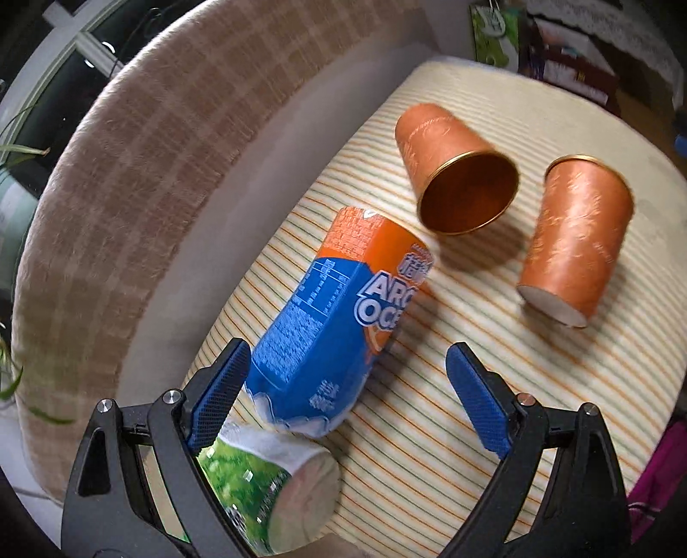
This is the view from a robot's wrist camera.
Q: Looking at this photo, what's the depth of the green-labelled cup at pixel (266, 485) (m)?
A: approximately 0.092 m
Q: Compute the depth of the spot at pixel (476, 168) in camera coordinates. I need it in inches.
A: approximately 6.6 in
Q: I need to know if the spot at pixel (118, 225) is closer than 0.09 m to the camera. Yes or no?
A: no
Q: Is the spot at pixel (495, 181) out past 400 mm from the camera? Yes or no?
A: no
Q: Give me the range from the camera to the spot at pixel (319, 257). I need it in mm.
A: approximately 142 mm
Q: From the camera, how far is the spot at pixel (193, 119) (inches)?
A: approximately 6.0 in
